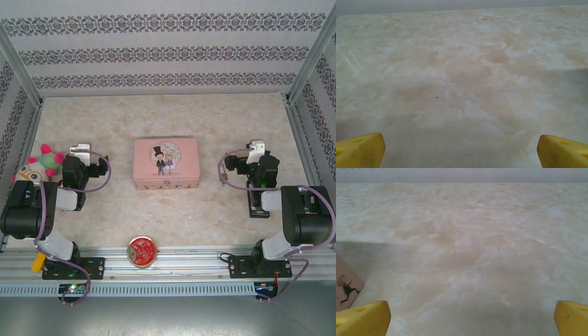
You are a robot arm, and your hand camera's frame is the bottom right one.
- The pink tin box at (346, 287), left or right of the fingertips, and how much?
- Close to 0.145m to the left.
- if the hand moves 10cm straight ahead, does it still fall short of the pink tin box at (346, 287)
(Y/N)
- N
